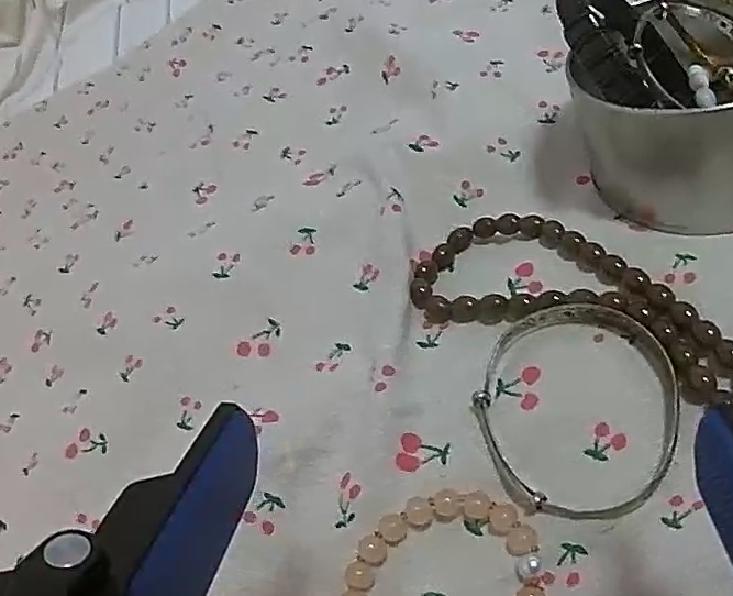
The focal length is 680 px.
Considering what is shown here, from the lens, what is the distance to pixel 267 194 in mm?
261

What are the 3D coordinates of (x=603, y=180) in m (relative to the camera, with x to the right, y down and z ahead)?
(0.073, -0.036, 0.199)

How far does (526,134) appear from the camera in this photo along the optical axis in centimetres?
23.6

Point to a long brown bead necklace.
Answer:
(708, 355)

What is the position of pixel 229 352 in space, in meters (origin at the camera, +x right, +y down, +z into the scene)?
(-0.044, 0.018, 0.216)

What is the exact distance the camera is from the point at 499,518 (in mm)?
157

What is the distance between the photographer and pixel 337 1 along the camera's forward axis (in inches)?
13.48

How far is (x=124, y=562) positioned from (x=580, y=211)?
174 millimetres

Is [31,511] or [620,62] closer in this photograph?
[620,62]

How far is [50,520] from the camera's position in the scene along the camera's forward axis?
0.193 m

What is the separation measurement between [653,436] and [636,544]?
0.090 feet

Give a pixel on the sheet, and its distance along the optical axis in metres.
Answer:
[37,399], 0.232 metres

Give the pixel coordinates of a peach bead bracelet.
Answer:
(450,592)

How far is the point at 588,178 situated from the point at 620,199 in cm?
2.4

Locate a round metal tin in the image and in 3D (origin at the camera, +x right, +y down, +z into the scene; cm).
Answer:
(708, 146), at (8.9, -3.9, 15.9)

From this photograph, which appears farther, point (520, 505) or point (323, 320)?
point (323, 320)

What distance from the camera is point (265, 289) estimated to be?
22.8cm

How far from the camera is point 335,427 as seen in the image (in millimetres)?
186

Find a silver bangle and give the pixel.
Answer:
(581, 416)

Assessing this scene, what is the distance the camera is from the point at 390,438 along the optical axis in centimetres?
17.9

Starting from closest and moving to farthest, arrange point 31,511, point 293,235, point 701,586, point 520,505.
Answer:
1. point 701,586
2. point 520,505
3. point 31,511
4. point 293,235

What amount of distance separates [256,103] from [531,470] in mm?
221
